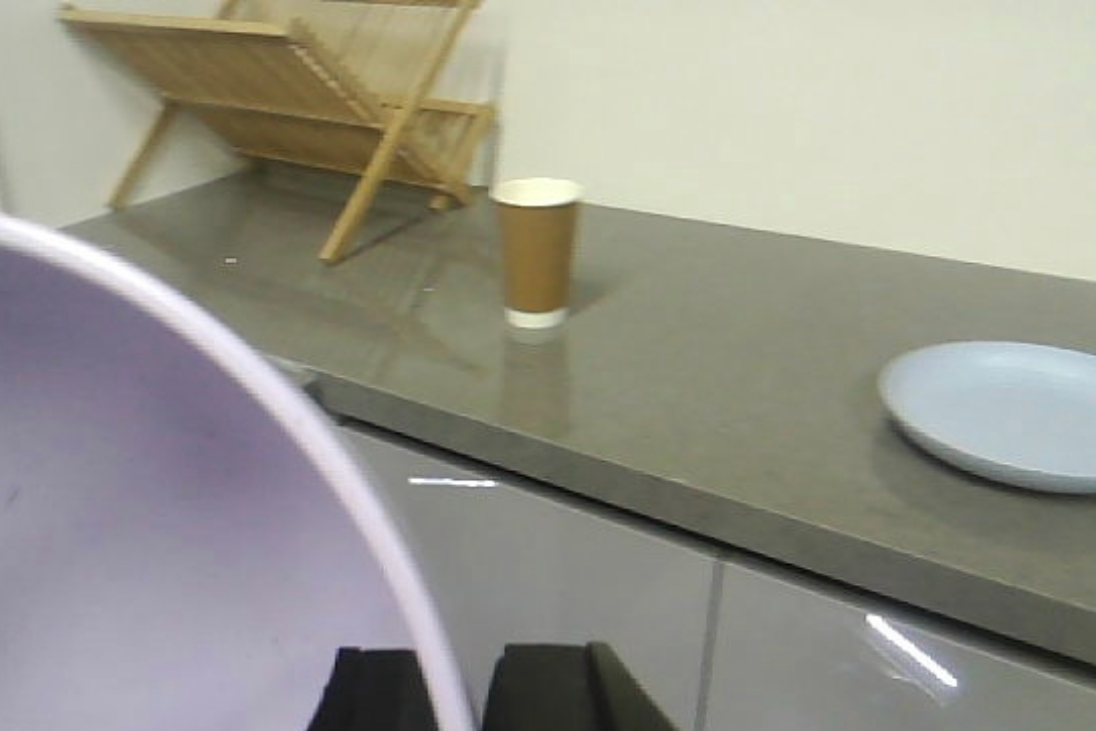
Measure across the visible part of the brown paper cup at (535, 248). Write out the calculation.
Actual size ≈ 15.4 cm
Opposite edges: (535, 178), (535, 328)
Size in pixels = 328 - 178 = 150 px
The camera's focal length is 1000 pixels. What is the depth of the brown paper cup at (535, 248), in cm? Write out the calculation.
Depth = focal length * actual size / size in pixels = 1000 * 15.4 / 150 = 102.7 cm
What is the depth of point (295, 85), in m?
1.188
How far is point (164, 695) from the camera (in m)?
0.152
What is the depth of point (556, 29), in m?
1.317
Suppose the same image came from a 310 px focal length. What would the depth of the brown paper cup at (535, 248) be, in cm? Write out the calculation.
Depth = focal length * actual size / size in pixels = 310 * 15.4 / 150 = 31.8 cm
